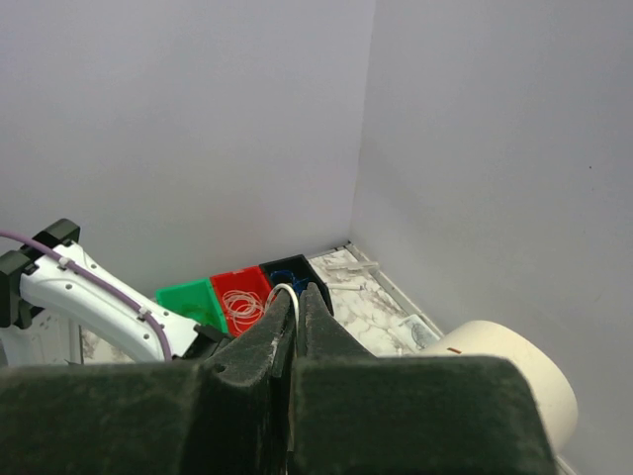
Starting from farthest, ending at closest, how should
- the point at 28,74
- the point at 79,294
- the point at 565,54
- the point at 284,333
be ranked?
the point at 28,74 > the point at 565,54 > the point at 79,294 > the point at 284,333

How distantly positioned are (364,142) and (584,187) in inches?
22.41

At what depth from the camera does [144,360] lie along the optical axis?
413mm

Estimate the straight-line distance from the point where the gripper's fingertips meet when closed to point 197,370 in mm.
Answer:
113

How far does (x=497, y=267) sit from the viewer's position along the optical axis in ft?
2.39

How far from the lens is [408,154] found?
2.891 ft

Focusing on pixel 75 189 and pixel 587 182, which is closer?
pixel 587 182

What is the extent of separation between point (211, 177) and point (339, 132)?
0.34 meters

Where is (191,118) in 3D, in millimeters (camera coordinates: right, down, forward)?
(-265, -252, 799)

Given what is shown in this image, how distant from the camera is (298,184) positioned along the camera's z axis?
3.345 ft

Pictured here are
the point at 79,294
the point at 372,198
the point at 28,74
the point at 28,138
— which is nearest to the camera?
the point at 79,294

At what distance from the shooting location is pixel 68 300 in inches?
15.48

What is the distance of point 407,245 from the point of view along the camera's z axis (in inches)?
37.93

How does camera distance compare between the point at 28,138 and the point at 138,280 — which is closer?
the point at 28,138

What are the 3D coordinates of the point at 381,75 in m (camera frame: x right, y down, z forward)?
(0.144, -0.384, 0.900)

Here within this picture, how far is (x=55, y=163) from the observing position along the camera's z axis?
2.380 ft

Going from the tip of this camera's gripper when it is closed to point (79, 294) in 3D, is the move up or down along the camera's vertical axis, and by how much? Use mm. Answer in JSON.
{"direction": "down", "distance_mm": 36}

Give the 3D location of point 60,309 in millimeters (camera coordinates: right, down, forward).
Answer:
(-271, 72, 401)

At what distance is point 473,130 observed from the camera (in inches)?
27.89

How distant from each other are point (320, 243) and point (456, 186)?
0.50 metres

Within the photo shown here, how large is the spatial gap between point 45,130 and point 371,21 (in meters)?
0.70

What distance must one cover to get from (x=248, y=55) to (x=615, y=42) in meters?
0.61

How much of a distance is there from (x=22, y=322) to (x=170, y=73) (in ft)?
1.69

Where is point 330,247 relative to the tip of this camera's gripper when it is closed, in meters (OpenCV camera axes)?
(0.041, 0.004, 1.061)

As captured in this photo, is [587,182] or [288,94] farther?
[288,94]

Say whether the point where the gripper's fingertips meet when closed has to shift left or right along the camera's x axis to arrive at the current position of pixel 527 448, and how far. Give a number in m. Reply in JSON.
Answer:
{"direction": "right", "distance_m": 0.022}

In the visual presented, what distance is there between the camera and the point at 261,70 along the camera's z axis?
81.5 cm
